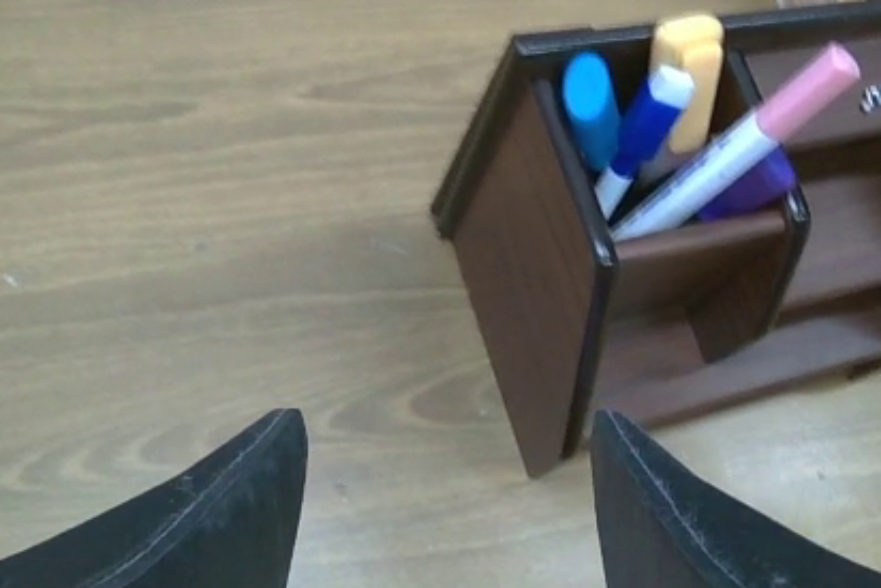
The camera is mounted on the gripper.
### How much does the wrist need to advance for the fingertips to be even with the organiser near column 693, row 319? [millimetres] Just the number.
150

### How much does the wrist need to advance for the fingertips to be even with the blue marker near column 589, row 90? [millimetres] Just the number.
150

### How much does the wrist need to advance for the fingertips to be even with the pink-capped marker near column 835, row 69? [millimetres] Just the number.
128

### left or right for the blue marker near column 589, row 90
right

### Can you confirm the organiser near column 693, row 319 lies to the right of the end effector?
Yes

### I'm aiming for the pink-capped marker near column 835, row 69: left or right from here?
right

